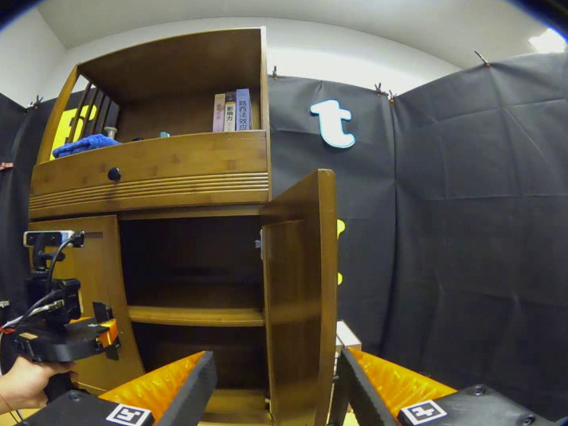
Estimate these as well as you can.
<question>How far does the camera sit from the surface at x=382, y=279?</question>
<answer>41.1 in</answer>
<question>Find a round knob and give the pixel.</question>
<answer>x=114, y=174</answer>
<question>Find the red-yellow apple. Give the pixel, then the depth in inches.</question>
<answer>not in frame</answer>
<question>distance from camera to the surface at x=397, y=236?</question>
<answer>43.1 in</answer>
